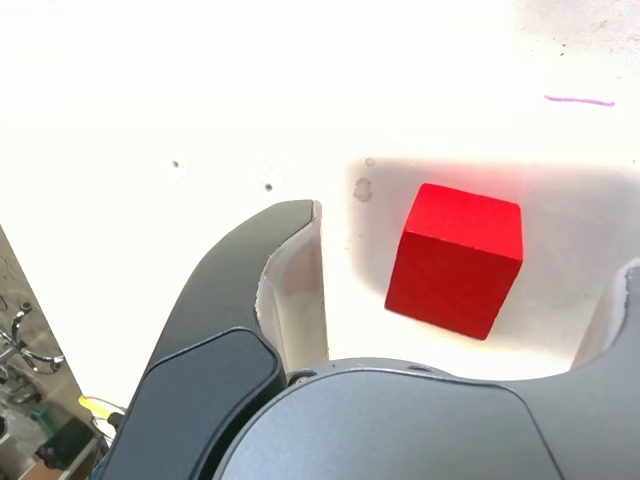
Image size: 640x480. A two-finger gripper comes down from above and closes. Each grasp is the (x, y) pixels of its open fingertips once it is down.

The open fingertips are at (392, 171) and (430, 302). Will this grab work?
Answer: Yes

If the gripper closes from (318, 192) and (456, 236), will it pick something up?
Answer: No

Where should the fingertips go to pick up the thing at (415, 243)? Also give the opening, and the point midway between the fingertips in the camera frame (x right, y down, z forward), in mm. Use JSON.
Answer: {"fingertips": [[381, 227], [533, 264]], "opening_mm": 63, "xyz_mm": [58, 2, 166]}

